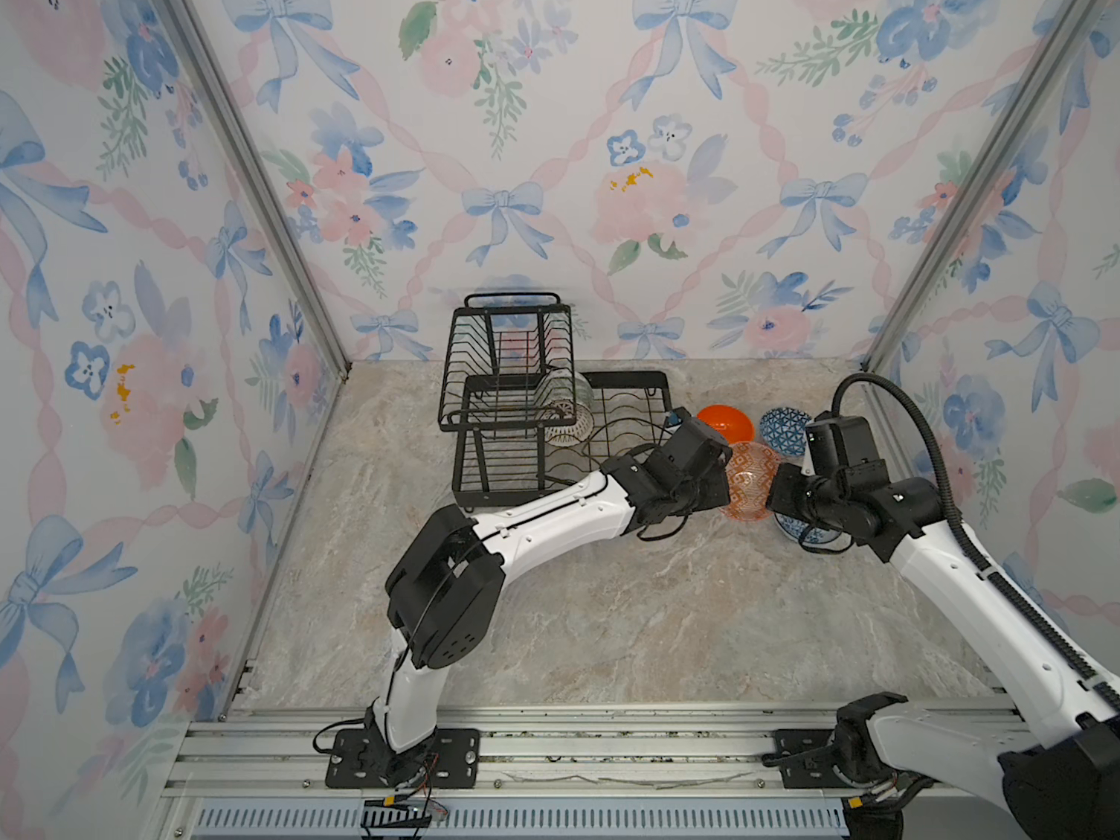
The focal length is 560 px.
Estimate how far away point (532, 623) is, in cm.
87.8
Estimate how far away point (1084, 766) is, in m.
0.381
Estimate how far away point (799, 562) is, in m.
0.936
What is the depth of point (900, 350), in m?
1.167
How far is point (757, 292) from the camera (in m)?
1.118
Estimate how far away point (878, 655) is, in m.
0.844
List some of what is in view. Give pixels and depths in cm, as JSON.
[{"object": "green geometric pattern bowl", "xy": [578, 388], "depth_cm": 110.4}, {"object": "black wire dish rack", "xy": [529, 424], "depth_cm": 81.3}, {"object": "brown white pattern bowl", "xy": [568, 436], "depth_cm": 108.5}]
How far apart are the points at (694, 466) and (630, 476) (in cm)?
8.7
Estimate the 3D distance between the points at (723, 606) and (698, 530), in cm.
13.6
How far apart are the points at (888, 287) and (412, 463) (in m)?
0.998
